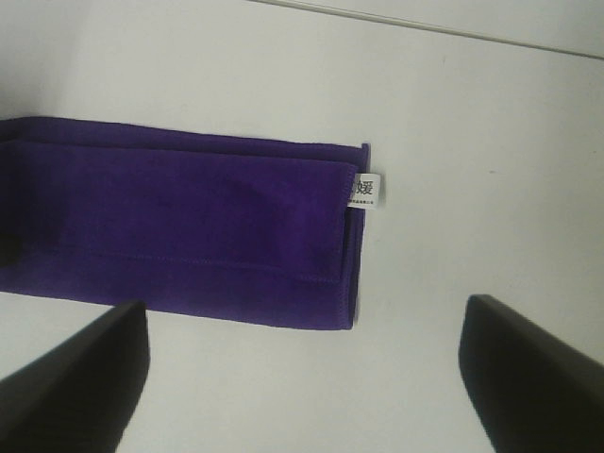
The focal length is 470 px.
Now find how far pixel 599,278 is from pixel 462,407. (in cm) A rough figure will do. Format: JSON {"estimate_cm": 11}
Quick one: depth of the towel near 189,226? (in cm) A rough figure will do. Format: JSON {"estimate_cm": 33}
Say the depth of pixel 599,278. (in cm) A rough figure will do. Format: JSON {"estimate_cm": 29}
How far away from the viewer does pixel 462,407 sit? (in cm) A rough figure will do. Format: JSON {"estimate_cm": 30}
